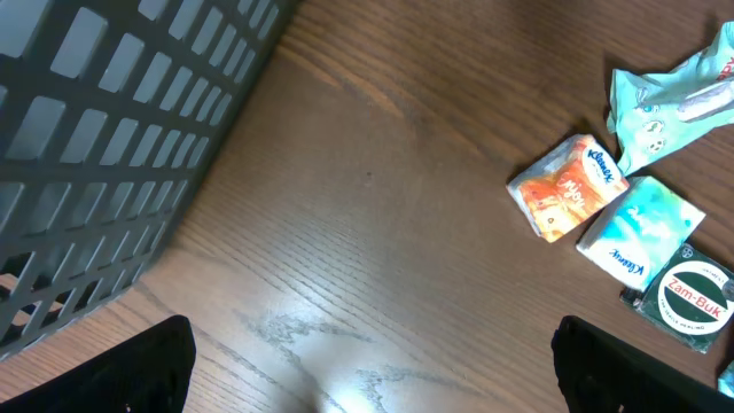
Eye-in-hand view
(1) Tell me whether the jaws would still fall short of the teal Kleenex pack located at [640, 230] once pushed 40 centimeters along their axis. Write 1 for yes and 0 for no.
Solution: 0
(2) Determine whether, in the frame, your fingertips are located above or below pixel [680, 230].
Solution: Below
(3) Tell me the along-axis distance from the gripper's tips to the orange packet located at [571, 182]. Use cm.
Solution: About 18.2 centimeters
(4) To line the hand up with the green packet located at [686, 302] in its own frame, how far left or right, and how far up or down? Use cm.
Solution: 23.9 centimeters right, 11.4 centimeters down
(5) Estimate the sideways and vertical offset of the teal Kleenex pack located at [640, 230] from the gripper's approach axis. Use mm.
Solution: 201 millimeters right, 63 millimeters down
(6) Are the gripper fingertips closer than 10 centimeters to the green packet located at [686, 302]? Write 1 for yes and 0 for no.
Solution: 0
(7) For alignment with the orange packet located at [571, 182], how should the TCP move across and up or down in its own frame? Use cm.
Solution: 14.9 centimeters right, 3.1 centimeters down
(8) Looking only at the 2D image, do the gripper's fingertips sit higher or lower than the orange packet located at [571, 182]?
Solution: Lower
